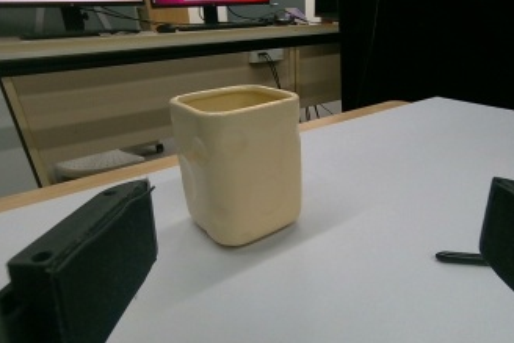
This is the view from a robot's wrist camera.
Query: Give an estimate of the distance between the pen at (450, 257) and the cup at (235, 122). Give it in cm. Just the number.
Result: 17.8
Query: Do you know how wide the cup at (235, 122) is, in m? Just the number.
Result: 0.094
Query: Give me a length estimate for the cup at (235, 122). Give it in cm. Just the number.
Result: 13.2
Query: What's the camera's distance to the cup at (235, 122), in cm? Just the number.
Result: 22.3
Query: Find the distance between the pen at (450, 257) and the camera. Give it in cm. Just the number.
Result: 24.1
